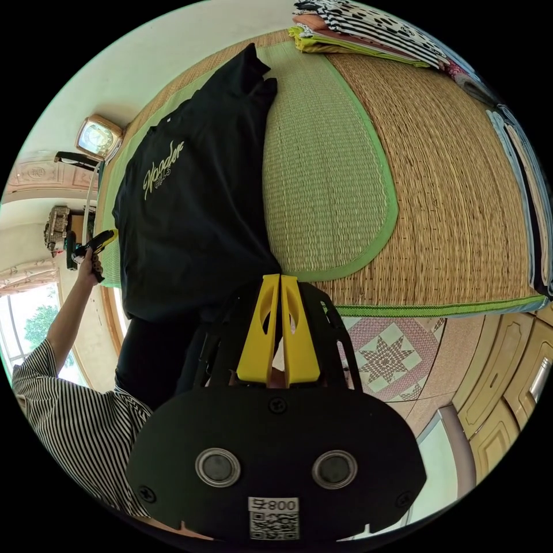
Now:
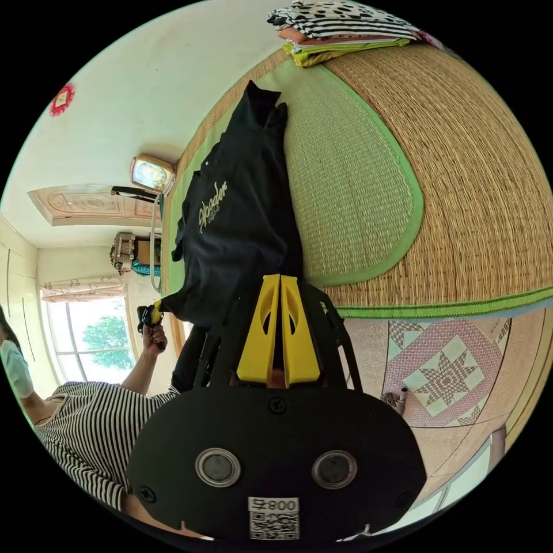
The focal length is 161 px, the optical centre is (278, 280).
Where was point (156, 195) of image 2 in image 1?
[98, 162]
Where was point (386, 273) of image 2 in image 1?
[353, 274]
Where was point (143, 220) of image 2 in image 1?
[80, 192]
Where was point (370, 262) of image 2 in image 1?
[338, 263]
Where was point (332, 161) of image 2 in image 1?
[311, 151]
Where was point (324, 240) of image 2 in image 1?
[291, 233]
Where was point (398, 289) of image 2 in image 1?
[362, 290]
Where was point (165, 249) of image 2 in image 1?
[98, 225]
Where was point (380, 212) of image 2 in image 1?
[354, 215]
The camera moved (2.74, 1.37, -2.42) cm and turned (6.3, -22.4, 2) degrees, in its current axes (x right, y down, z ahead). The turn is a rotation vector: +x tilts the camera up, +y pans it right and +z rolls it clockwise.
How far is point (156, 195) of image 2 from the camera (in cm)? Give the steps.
Match in image 1: (98, 162)
Lens distortion: too large to triangulate
Depth ≈ 106.9 cm
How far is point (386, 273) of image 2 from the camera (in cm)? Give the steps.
Match in image 1: (353, 274)
Lens distortion: too large to triangulate
Depth ≈ 15.1 cm
